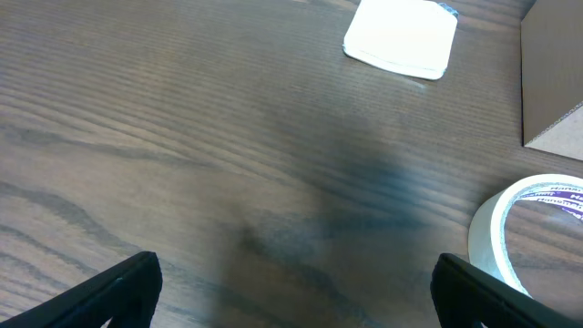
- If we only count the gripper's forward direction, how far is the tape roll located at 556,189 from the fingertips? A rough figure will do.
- 8 cm
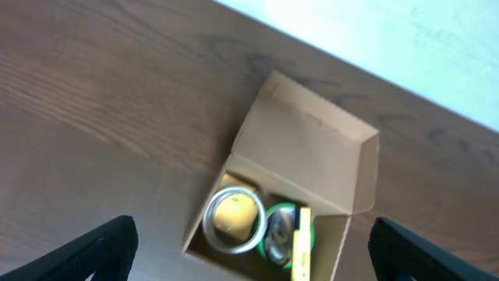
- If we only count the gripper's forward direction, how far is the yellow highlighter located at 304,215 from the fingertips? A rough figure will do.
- 21 cm
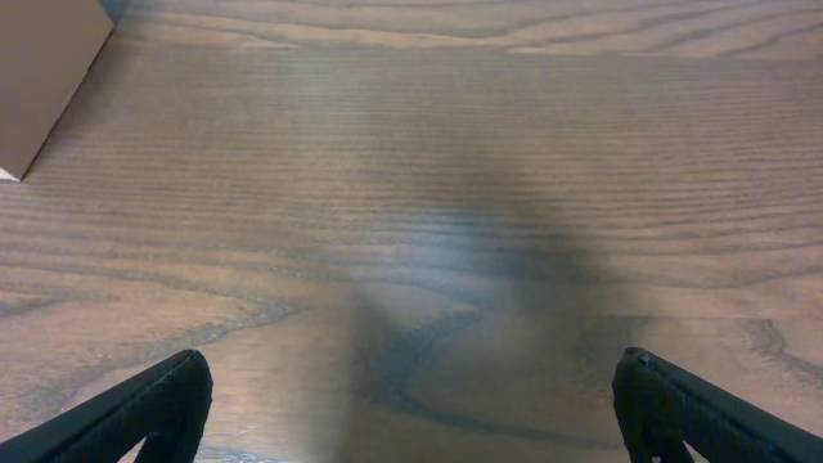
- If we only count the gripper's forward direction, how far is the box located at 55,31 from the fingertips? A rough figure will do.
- 20 cm
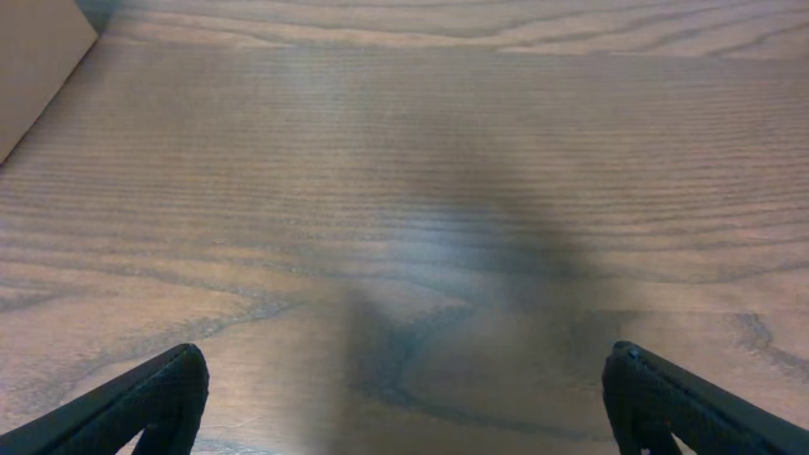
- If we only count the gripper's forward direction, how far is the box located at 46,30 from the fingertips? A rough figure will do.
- 20 cm
